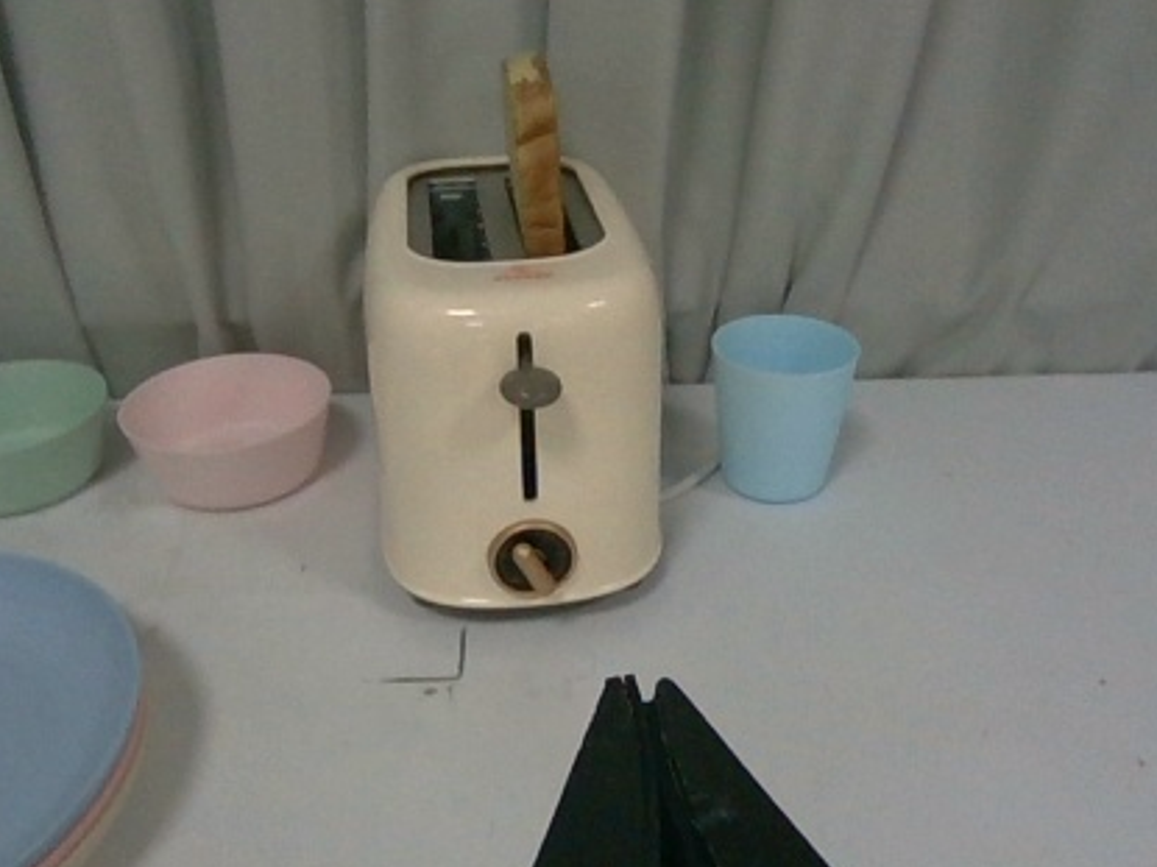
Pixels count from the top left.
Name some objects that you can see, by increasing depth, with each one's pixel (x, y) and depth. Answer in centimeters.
- cream toaster: [517, 397]; 42.8 cm
- bread slice: [536, 174]; 49.0 cm
- blue cup: [782, 383]; 55.5 cm
- pink bowl: [224, 430]; 66.1 cm

